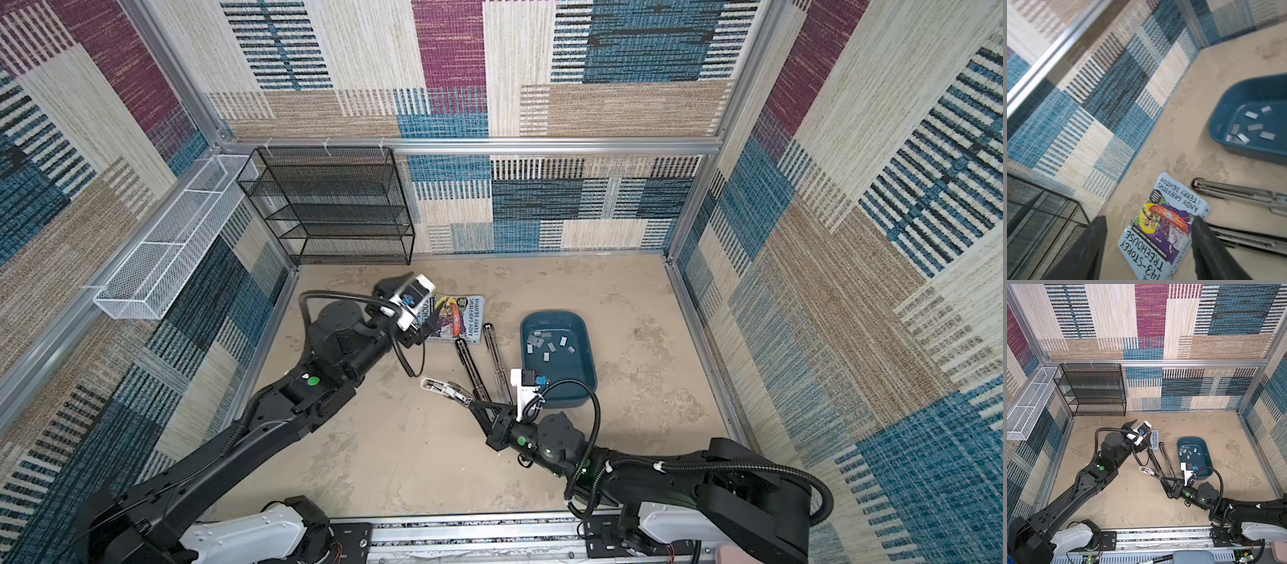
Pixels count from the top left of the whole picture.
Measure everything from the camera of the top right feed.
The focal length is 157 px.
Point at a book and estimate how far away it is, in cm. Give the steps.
Pixel: (1164, 232)
Opposite edges: (1136, 216), (1187, 249)
Apparent size = √((1187 - 1136)² + (249 - 216)²) = 61 px
True size ≈ 13.2 cm
Depth = focal length × true size / apparent size = 157 × 13.2 / 61 = 34.0 cm
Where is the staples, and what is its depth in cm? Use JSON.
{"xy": [1253, 127], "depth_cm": 34.8}
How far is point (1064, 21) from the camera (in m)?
0.434
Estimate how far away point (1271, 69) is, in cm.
41.1
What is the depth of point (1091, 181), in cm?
54.0
